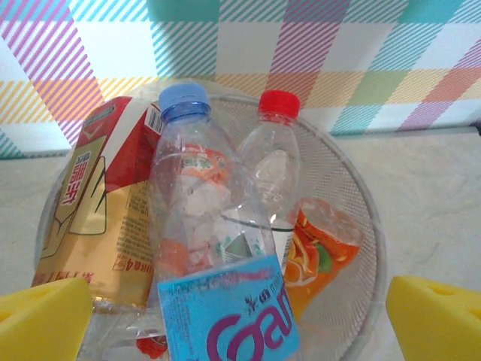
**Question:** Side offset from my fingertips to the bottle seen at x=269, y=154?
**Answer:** right by 2.5 centimeters

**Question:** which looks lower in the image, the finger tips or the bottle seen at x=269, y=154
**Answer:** the finger tips

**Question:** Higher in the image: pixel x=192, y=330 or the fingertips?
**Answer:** the fingertips

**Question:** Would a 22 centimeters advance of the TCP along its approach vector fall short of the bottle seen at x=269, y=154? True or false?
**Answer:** false

